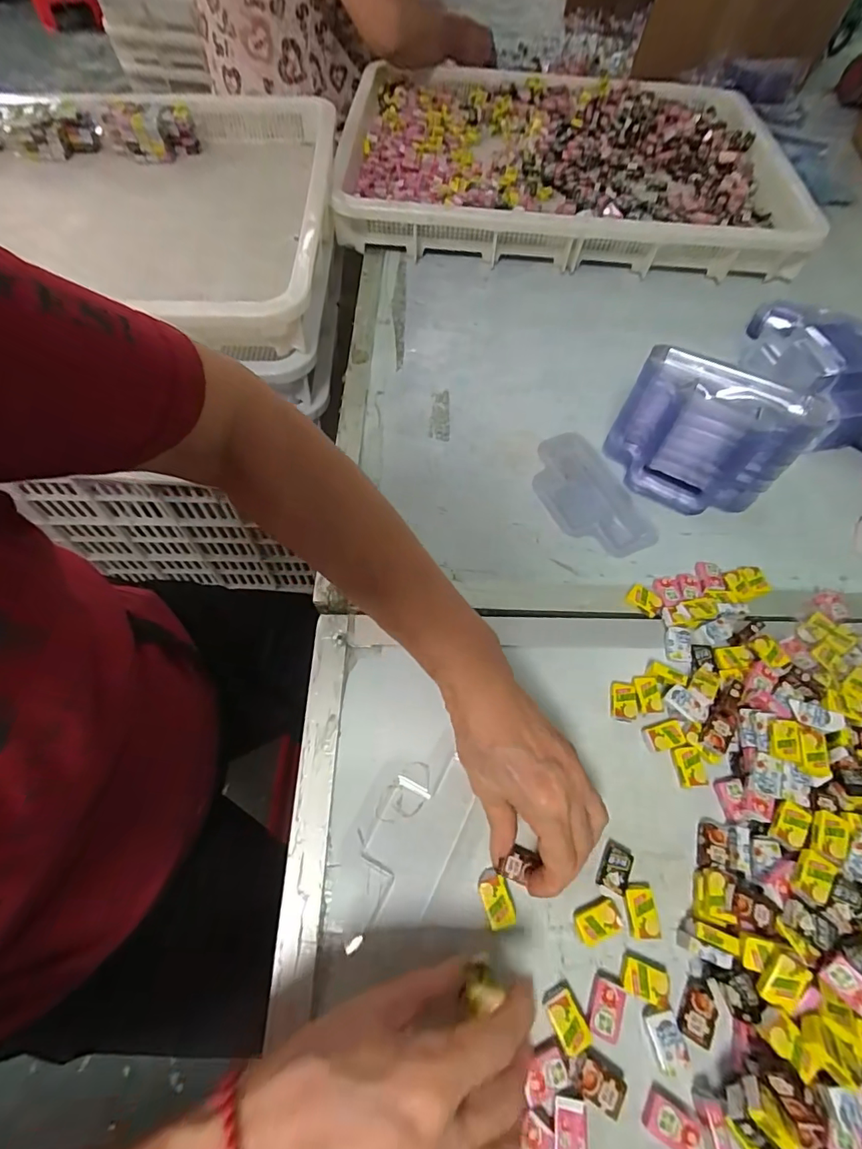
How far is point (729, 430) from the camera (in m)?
0.381
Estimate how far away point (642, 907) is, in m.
0.296
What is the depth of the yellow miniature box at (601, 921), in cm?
29.7
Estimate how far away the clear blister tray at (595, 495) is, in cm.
45.1
